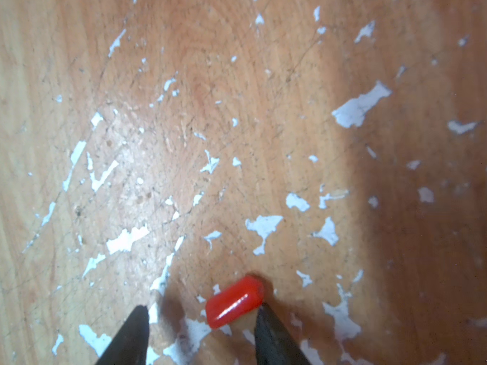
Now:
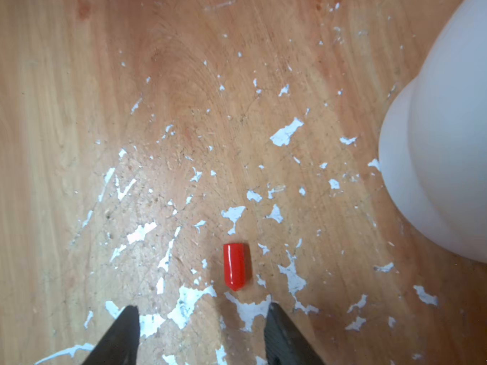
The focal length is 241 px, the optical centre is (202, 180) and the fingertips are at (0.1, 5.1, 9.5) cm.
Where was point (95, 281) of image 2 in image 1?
[64, 298]
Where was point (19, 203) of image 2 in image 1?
out of view
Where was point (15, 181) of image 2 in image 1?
out of view
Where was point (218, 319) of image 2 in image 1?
[232, 362]
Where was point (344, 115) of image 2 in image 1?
[462, 84]
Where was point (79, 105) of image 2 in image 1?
[26, 35]
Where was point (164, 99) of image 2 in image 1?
[162, 33]
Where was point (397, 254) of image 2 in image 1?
out of view
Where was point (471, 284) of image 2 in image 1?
out of view
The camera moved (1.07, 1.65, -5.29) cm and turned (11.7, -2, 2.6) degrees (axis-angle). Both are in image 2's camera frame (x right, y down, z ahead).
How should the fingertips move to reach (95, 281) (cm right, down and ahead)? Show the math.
Same point in image 1: (64, 298)
Lens distortion: small
Corrected for the turn = (64, 298) rotated by (-11.7, 2, -2.6) degrees = (64, 371)
Shift in y = 371 − 281 = 90 px
Pixels from centre = 371 − 180 = 191 px
Depth = (focal length × move down − pixels from centre × move ahead) ÷ shift = (241 × 1.65 − 191 × (-5.29)) ÷ 90 = (397.65 − (-1010.39)) ÷ 90 = 1408.04 ÷ 90 = 15.6 cm
Right of the camera ≈ -7.0 cm
Down from the camera ≈ 6.1 cm
From the fingertips = (right, down, depth) − fingertips = (-7.0, 6.1, 15.6) − (0.1, 5.1, 9.5) = (-7.1, 1.0, 6.1) cm
Between the fingers? no
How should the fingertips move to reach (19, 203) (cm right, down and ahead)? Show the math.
Same point in image 1: out of view, so can't triangulate
Depth ≈ 17.7 cm
Right of the camera = (x − centre x) × depth ÷ focal length = (19 − 202) × 17.7 ÷ 241 = -13.4 cm
Down from the camera = (y − centre y) × depth ÷ focal length = (203 − 180) × 17.7 ÷ 241 = 1.7 cm
From the fingertips = (right, down, depth) − fingertips = (-13.4, 1.7, 17.7) − (0.1, 5.1, 9.5) = (-13.5, -3.4, 8.2) cm
Between the fingers? no
